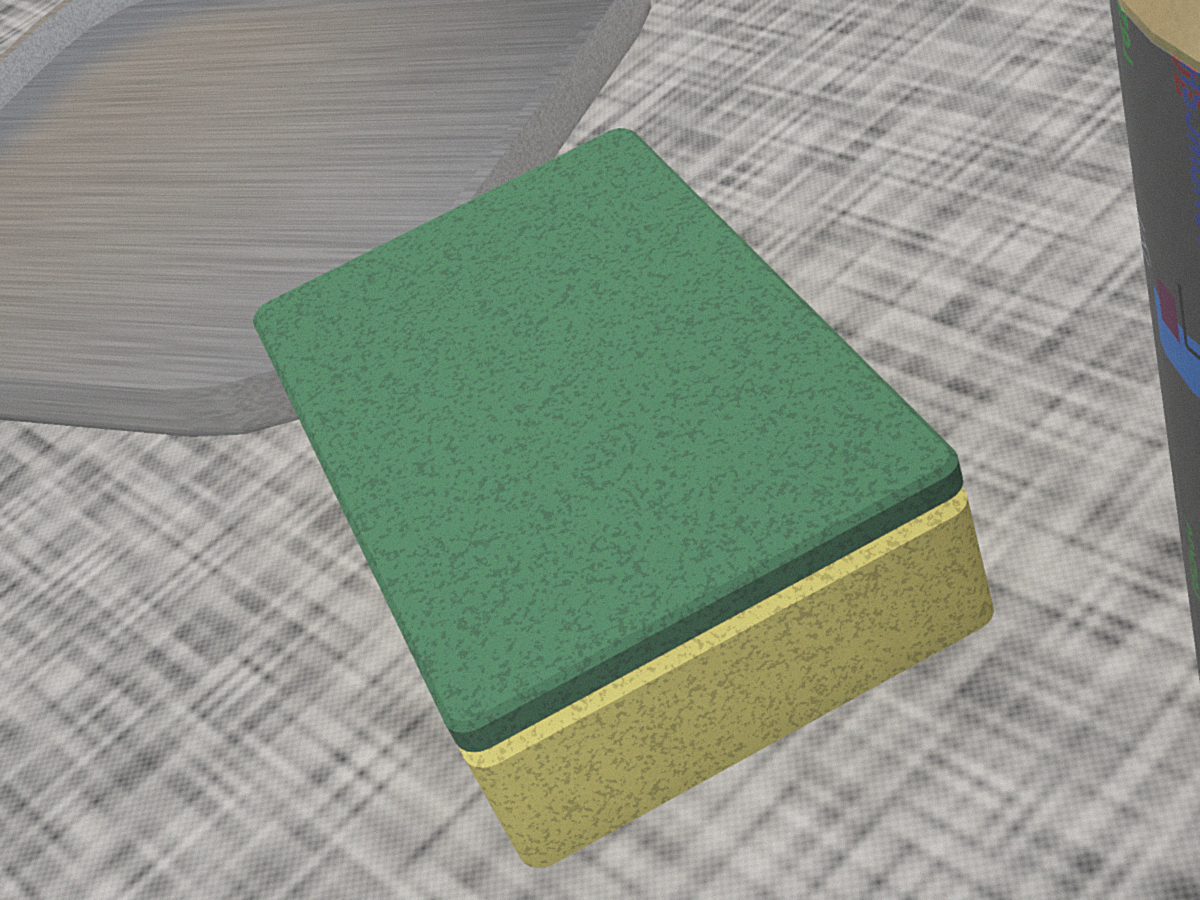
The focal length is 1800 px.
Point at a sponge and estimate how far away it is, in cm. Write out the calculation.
Location: (620, 488)
Edges: (384, 595), (861, 357)
Apparent size = √((861 - 384)² + (595 - 357)²) = 533 px
Real size ≈ 7.2 cm
Depth = focal length × real size / apparent size = 1800 × 7.2 / 533 = 24.3 cm
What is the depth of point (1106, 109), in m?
0.327
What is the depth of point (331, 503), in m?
0.310
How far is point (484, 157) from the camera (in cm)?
37.6
